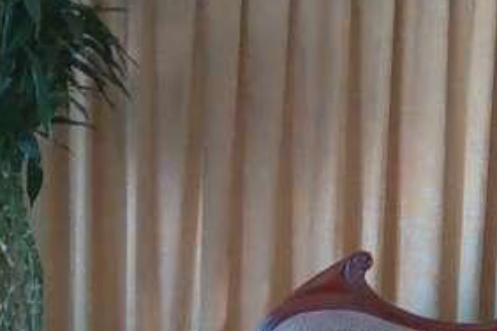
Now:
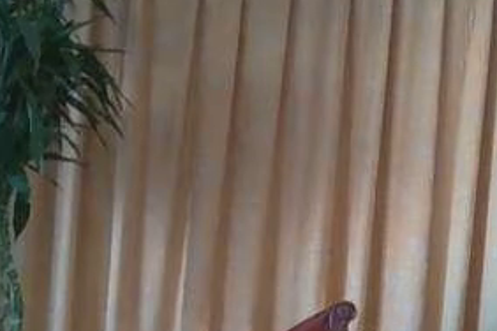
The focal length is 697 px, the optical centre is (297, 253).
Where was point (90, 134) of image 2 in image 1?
[98, 96]
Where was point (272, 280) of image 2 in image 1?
[288, 235]
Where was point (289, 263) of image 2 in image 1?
[304, 217]
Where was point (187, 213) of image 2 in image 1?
[200, 172]
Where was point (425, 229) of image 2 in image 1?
[440, 176]
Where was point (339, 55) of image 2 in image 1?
[344, 2]
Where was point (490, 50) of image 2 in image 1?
out of view
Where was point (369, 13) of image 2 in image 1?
out of view
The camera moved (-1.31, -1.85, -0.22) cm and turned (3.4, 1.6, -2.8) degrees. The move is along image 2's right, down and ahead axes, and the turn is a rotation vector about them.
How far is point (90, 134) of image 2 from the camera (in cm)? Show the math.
Same point in image 1: (98, 96)
Lens distortion: small
Without the rotation = (98, 96) rotated by (-3.4, -1.6, 2.8) degrees = (86, 128)
Parallax in y = 128 − 134 = -6 px, too small to triangulate
Depth by eye ≈ 253.3 cm
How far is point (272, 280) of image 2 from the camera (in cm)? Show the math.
Same point in image 1: (288, 235)
Lens distortion: small
Without the rotation = (288, 235) rotated by (-3.4, -1.6, 2.8) degrees = (268, 275)
Parallax in y = 275 − 280 = -5 px, too small to triangulate
Depth by eye ≈ 250.3 cm
